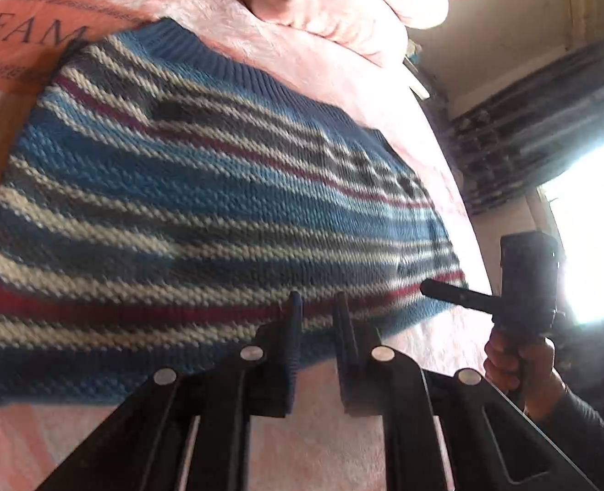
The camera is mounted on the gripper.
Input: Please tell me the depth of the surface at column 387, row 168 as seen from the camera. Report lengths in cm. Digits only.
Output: 37.0
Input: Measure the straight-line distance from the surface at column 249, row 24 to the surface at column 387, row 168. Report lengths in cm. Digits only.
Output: 29.1
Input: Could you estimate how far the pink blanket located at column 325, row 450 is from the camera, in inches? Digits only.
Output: 6.4
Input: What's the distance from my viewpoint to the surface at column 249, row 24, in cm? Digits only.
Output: 30.2
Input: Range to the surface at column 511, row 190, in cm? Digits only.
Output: 195.9
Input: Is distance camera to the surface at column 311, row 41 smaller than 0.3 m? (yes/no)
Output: no
